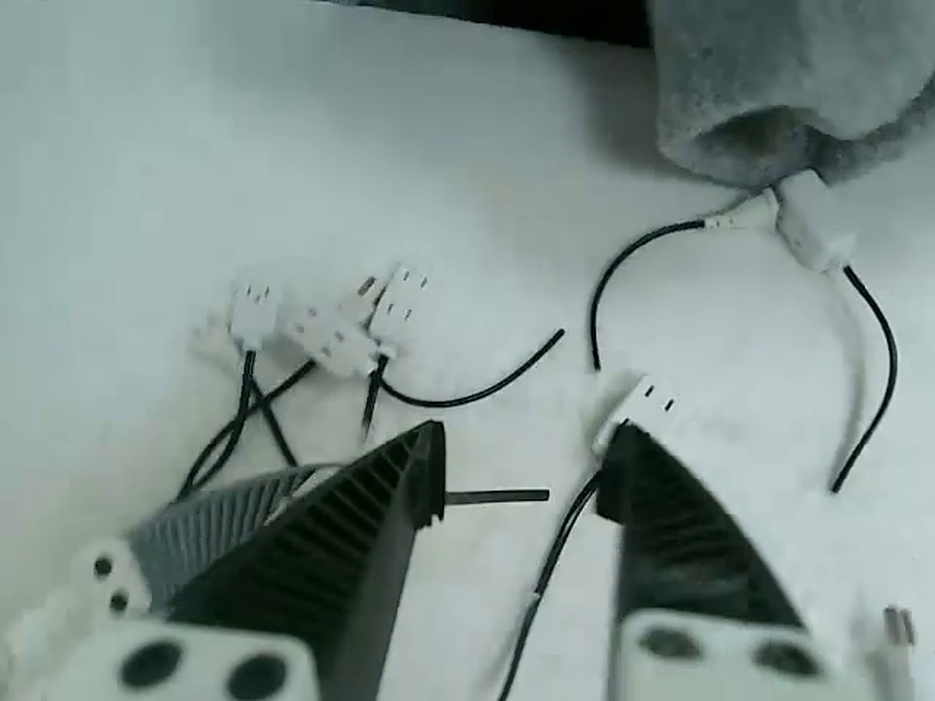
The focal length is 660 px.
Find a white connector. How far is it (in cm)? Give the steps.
Pixel: (815, 230)
Opposite edges: (785, 178), (840, 266)
Span in pixels = sqrt((840 - 785)^2 + (266 - 178)^2) = 104 px
Physical span ≈ 5.7 cm
Distance from the camera = focal length * physical span / span in pixels = 660 * 5.7 / 104 = 36.2 cm
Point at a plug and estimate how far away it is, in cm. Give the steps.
Pixel: (257, 298)
Opposite edges: (231, 309), (276, 320)
Span in pixels = sqrt((276 - 231)^2 + (320 - 309)^2) = 46 px
Physical span ≈ 3.2 cm
Distance from the camera = focal length * physical span / span in pixels = 660 * 3.2 / 46 = 45.9 cm
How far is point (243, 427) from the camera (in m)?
0.397
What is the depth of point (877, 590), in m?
0.304
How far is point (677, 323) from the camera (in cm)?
37.0
